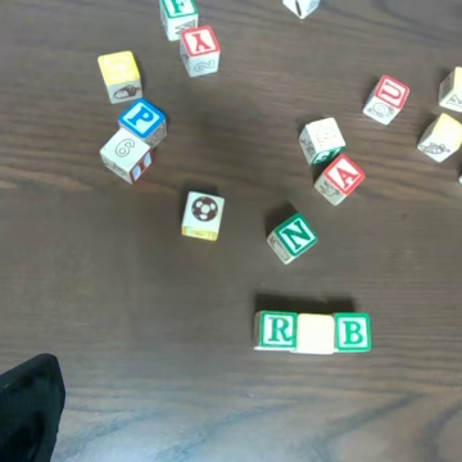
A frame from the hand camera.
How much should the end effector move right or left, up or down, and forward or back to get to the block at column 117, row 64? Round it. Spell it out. thirteen centimetres to the left / four centimetres up / thirty-two centimetres forward
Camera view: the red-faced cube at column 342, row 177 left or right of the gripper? right
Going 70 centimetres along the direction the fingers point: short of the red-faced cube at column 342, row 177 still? no
